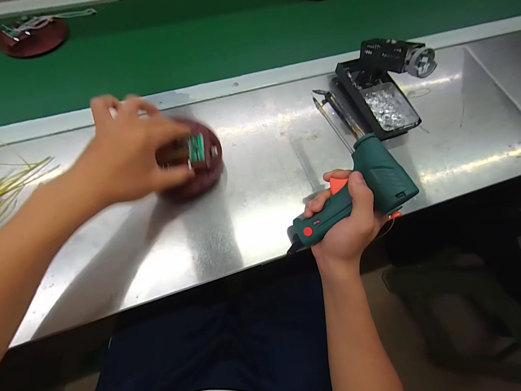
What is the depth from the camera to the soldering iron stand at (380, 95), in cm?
37.9
